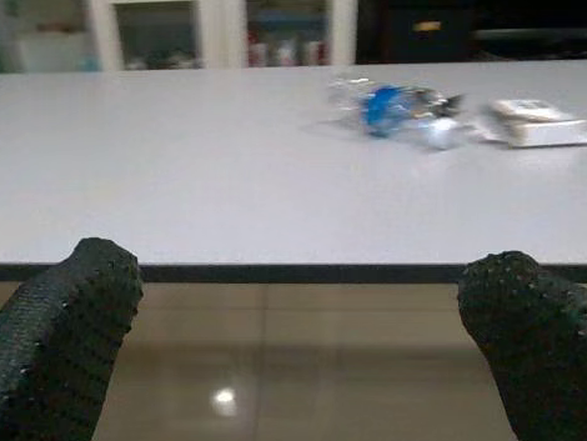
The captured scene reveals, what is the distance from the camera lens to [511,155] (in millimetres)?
471

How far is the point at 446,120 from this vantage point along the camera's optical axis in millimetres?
489

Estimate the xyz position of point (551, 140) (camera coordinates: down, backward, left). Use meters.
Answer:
(-0.075, -0.488, -0.241)

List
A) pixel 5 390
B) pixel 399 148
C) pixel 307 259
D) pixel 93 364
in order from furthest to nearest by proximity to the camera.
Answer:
1. pixel 399 148
2. pixel 307 259
3. pixel 93 364
4. pixel 5 390

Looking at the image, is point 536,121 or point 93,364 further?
point 536,121

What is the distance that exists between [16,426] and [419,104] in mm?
570

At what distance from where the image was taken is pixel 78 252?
0.091 m

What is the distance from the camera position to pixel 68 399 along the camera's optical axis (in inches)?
2.74

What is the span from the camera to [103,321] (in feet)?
0.271

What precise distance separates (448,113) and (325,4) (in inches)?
32.02

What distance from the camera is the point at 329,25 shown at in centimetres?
129.8

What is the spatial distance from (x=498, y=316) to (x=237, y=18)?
1.312 metres

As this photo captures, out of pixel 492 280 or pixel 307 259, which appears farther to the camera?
pixel 307 259

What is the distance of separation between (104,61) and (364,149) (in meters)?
1.055

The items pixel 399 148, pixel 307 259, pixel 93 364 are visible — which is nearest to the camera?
pixel 93 364

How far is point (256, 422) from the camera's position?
3.323 feet

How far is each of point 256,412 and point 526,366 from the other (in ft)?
3.377

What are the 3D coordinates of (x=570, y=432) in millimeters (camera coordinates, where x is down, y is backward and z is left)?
(30, -73, -39)

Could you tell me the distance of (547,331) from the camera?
3.13 inches

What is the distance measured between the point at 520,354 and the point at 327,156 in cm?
40.1

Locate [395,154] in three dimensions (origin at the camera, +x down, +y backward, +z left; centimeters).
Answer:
(-6.2, -48.1, -9.4)

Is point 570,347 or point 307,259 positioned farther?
point 307,259

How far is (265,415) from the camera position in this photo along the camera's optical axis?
40.53 inches
